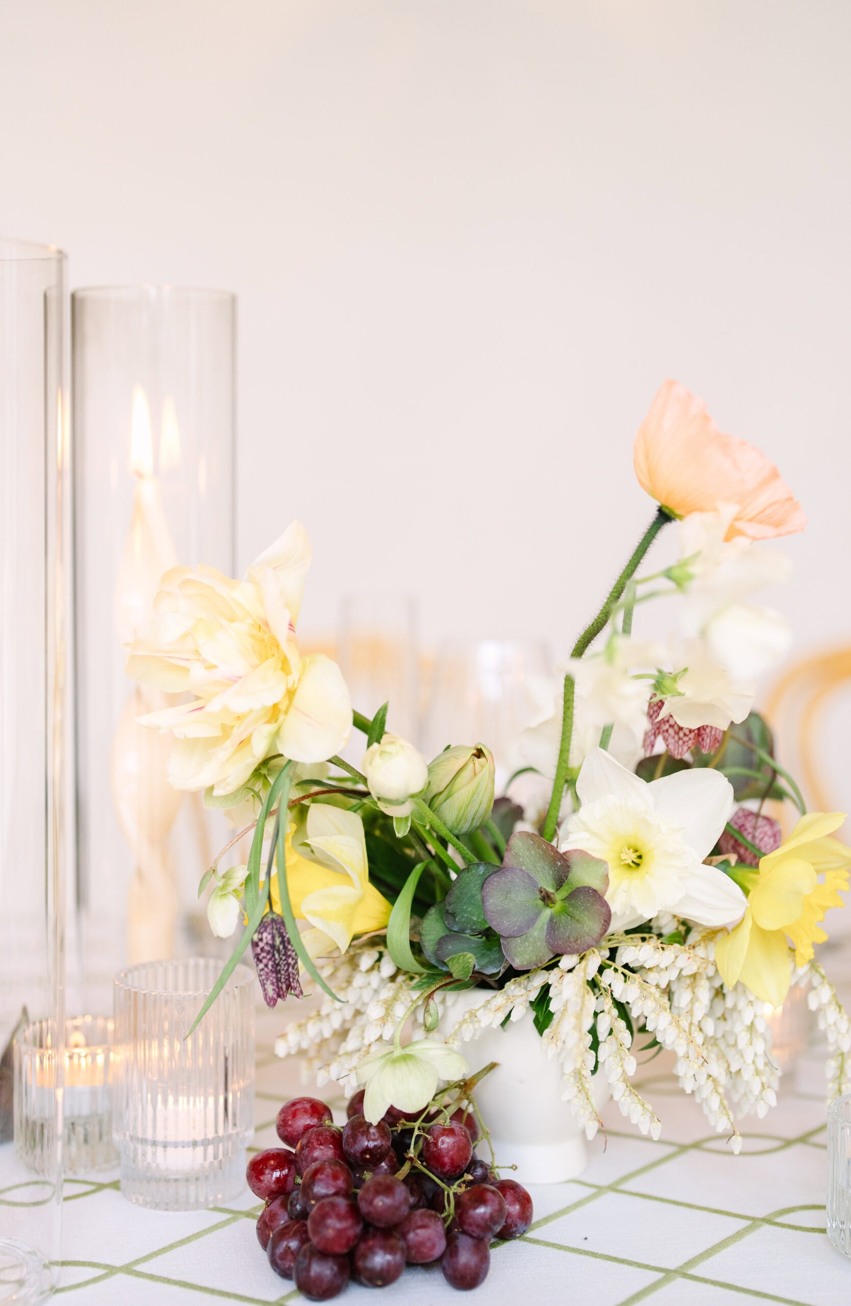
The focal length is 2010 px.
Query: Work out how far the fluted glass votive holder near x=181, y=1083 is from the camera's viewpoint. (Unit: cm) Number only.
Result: 84.5
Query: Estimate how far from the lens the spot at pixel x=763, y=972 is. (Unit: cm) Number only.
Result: 82.6
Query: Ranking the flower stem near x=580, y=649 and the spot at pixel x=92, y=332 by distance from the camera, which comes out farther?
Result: spot at pixel x=92, y=332
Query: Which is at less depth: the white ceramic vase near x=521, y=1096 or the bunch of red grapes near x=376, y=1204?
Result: bunch of red grapes
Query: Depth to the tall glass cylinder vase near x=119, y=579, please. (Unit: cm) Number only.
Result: 92.7
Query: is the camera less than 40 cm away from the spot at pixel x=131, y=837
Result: No
